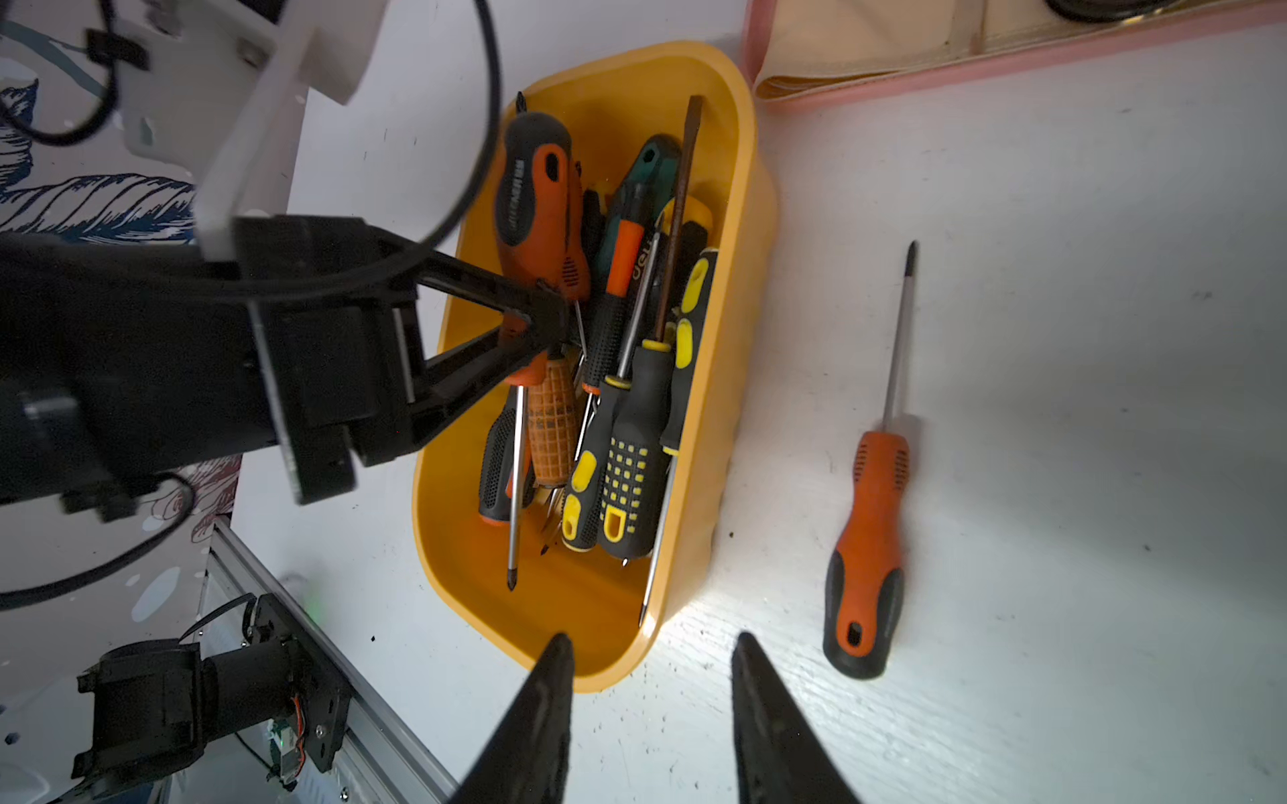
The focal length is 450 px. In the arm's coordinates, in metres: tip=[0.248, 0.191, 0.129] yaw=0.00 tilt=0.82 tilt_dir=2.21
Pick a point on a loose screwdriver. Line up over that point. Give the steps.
Loose screwdriver: pixel (870, 529)
Going straight down, the gripper lands at: (797, 566)
Error right in the image ≈ 0.032 m
Error up in the image ≈ 0.018 m
Image right, in the arm's axes = (cos(yaw), sin(yaw)) = (cos(0.00), sin(0.00)) = (1.000, 0.000)
Image up, in the arm's axes = (-sin(yaw), cos(yaw)) = (0.000, 1.000)
Move = error right · image right + error up · image up = 0.032 · (1.000, 0.000) + 0.018 · (0.000, 1.000) = (0.032, 0.018) m
Goal = tip + move = (0.248, 0.191) + (0.032, 0.018) = (0.280, 0.209) m
Distance to move = √(0.032² + 0.018²) = 0.037 m
Lined up before the move (within 0.02 m)? 0.037 ≥ 0.02, so no
